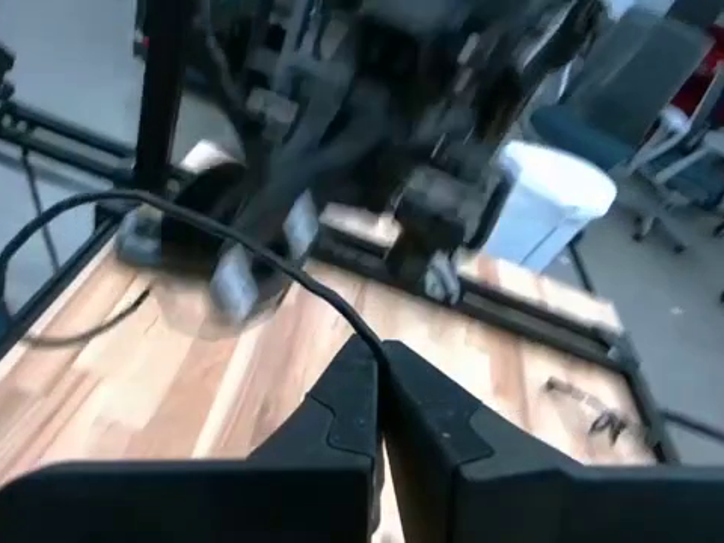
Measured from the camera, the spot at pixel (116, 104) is 2109 millimetres away.
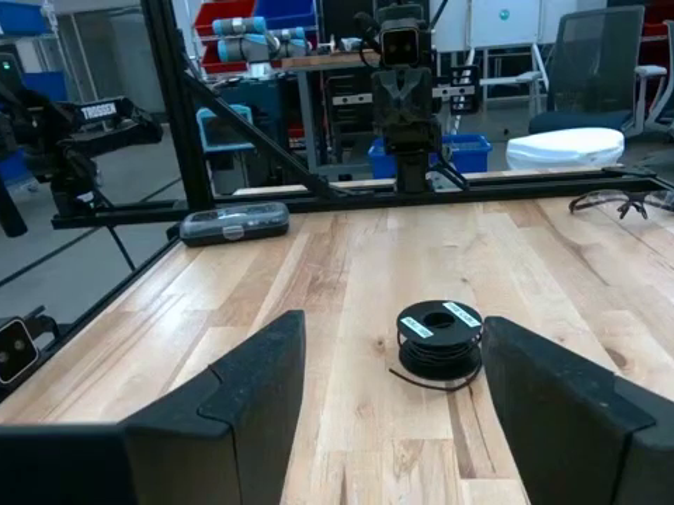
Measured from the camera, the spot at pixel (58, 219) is 818 millimetres away.
